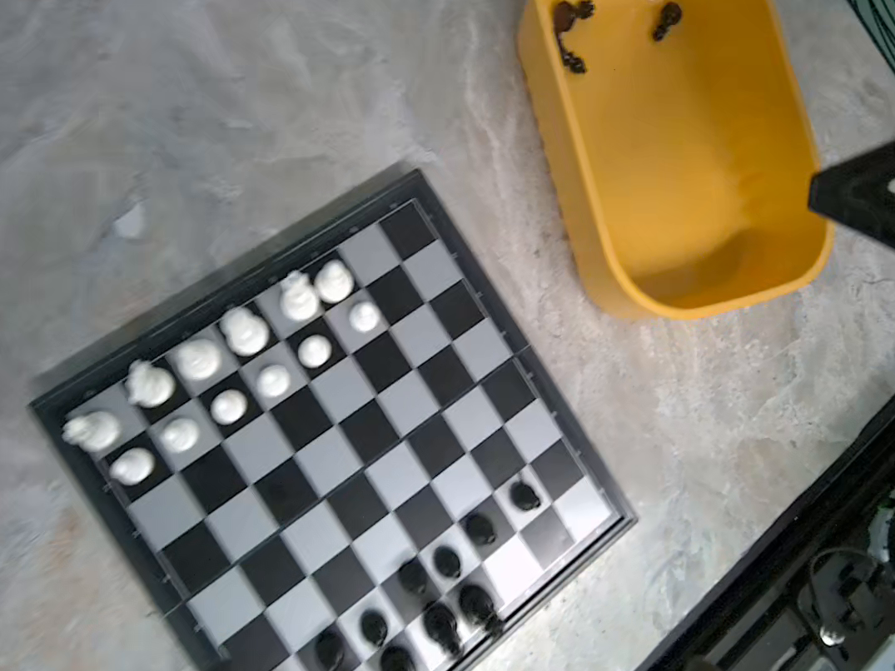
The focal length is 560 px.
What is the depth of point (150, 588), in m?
0.292
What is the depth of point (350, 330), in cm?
32.9
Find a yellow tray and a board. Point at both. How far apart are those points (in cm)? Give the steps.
Yellow tray: at (679, 148), depth ≈ 41.2 cm
Board: at (285, 529), depth ≈ 30.9 cm
Offset in the image plane ≈ 34.8 cm
Depth offset = 41.2 - 30.9 = 10.3 cm
Straight-line distance = sqrt(offset in the image plane^2 + depth offset^2) = sqrt(34.8^2 + 10.3^2) = 36.3 cm
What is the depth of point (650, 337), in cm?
39.3
